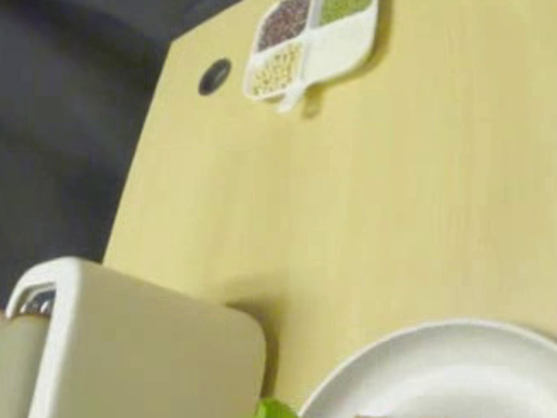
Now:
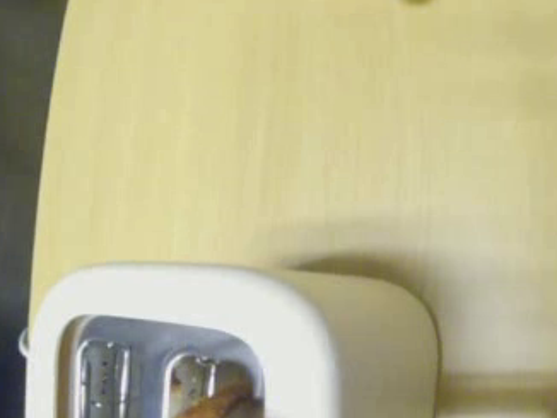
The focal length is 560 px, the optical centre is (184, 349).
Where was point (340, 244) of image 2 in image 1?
[233, 295]
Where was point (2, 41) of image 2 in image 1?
[113, 161]
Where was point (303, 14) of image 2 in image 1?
[251, 139]
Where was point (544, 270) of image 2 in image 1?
[347, 301]
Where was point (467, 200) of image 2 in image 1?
[308, 257]
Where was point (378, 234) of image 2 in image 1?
[255, 288]
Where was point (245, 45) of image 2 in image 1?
[218, 165]
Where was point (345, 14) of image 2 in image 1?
[272, 136]
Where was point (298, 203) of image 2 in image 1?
[220, 271]
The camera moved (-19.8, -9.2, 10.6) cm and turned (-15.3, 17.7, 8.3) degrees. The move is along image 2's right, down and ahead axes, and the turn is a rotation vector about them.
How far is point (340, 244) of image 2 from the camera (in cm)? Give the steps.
In image 1: (233, 295)
Lens distortion: too large to triangulate
Depth ≈ 30.4 cm
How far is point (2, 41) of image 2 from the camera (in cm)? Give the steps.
In image 1: (113, 161)
Lens distortion: too large to triangulate
Depth ≈ 54.2 cm
